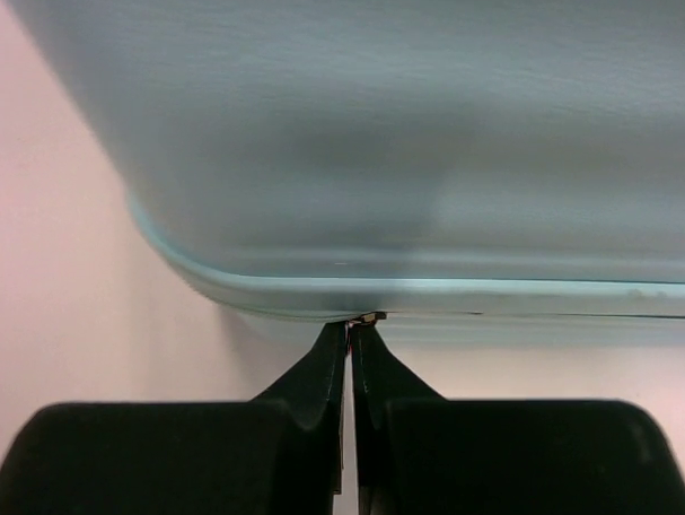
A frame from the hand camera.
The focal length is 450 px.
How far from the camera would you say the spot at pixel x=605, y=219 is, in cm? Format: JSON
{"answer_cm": 9.0}
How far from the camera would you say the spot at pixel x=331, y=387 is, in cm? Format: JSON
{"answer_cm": 8.9}
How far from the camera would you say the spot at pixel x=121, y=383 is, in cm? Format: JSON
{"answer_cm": 23.7}
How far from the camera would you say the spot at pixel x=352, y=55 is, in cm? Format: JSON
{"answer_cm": 6.4}
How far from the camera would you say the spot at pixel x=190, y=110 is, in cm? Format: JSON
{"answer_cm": 7.3}
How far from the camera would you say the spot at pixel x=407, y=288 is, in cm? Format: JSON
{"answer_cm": 11.5}
